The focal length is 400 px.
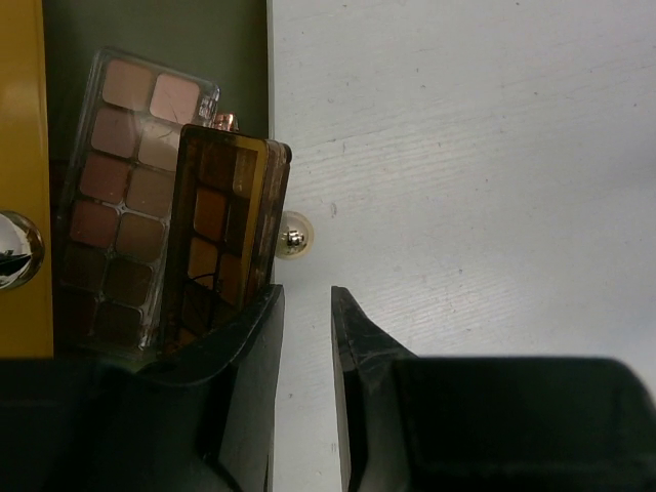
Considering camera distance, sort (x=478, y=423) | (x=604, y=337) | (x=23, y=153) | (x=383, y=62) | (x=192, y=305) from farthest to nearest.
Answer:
1. (x=604, y=337)
2. (x=383, y=62)
3. (x=192, y=305)
4. (x=23, y=153)
5. (x=478, y=423)

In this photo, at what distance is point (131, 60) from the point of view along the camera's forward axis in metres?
0.175

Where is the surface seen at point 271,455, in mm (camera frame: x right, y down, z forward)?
(-31, 129, 251)

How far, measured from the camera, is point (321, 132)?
23.9 centimetres

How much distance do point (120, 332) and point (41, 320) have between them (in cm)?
4.6

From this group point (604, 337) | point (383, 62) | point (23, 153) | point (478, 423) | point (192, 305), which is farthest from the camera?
point (604, 337)

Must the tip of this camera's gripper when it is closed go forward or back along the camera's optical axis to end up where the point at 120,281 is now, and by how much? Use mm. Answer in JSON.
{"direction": "forward", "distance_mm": 32}

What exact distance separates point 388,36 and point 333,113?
5.7cm

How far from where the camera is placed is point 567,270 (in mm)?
261

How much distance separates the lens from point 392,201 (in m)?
0.247

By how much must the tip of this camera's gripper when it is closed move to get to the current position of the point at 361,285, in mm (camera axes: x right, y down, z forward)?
(31, 5, 100)

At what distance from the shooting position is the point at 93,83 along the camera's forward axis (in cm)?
17.6

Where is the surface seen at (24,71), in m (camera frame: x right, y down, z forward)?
(-0.094, -0.057, 0.127)

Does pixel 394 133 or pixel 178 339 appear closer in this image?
pixel 178 339

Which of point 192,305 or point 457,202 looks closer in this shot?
point 192,305

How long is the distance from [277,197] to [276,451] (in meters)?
0.185

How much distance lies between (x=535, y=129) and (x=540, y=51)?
1.87 inches

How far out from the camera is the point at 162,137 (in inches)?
7.08

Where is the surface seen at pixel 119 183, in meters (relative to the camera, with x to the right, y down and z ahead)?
(-0.090, -0.029, 0.178)

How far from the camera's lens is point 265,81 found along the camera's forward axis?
23.1 cm

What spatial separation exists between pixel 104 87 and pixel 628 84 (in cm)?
30.4

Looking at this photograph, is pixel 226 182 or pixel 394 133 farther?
pixel 394 133

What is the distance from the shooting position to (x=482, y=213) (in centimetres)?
25.2

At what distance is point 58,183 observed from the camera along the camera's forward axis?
6.98 inches

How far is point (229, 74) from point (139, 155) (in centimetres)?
7.9

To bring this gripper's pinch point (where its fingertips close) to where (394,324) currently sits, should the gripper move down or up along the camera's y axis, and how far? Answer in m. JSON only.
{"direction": "down", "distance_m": 0.030}

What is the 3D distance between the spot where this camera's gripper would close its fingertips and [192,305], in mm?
48
